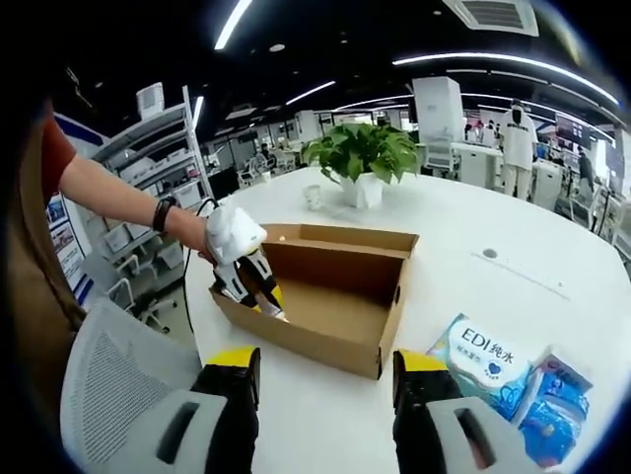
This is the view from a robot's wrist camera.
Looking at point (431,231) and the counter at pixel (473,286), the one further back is point (431,231).
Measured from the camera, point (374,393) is twenty-one centimetres away.
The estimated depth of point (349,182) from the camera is sixty-seven centimetres.
